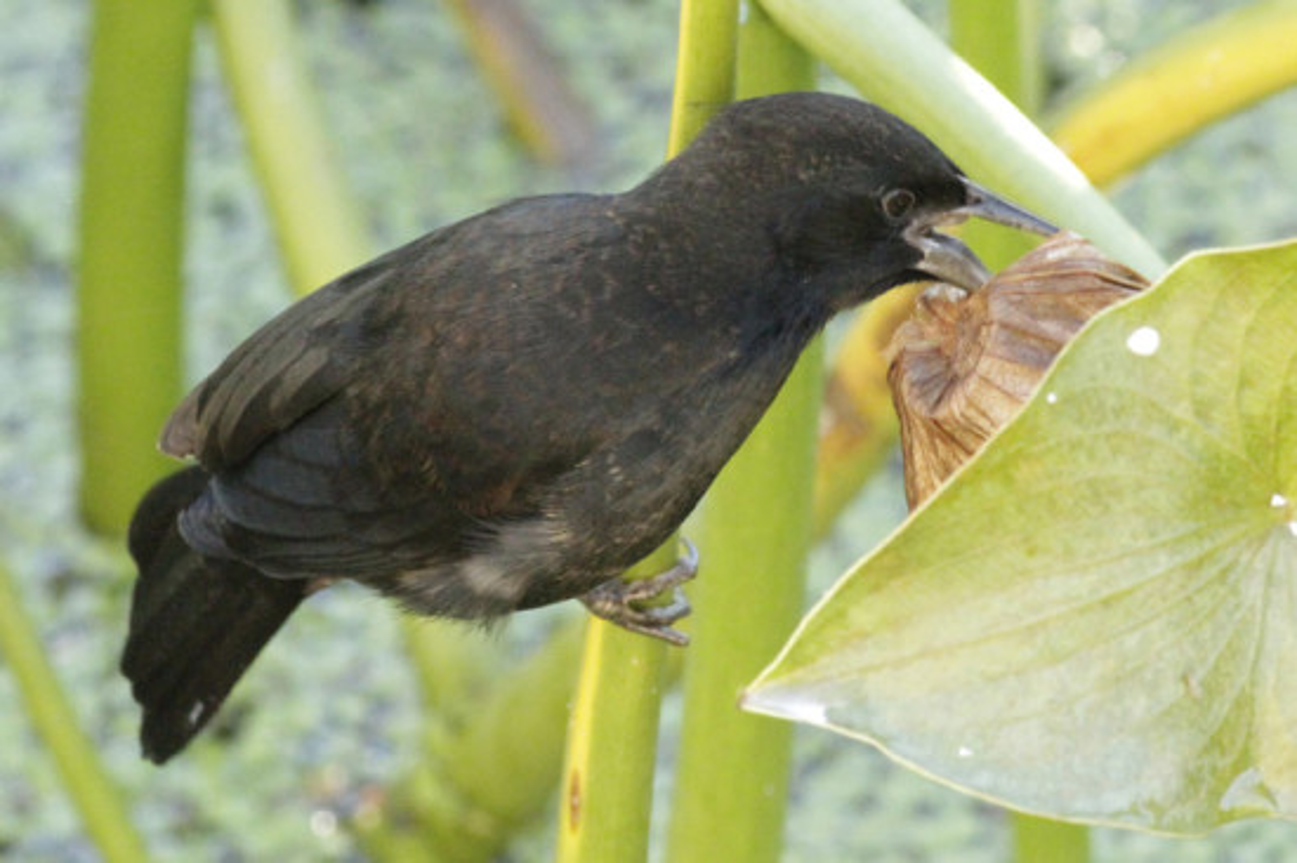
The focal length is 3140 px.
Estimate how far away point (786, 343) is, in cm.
56.0
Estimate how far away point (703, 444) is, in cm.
56.0
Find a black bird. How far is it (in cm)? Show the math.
Location: (527, 392)
Edge pixels: (130, 618), (944, 159)
Size in the image = √((944 - 130)² + (618 - 159)²) = 934 px
Real size ≈ 17.2 cm
Depth = focal length · real size / size in the image = 3140 · 17.2 / 934 = 57.8 cm
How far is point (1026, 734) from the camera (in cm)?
43.7
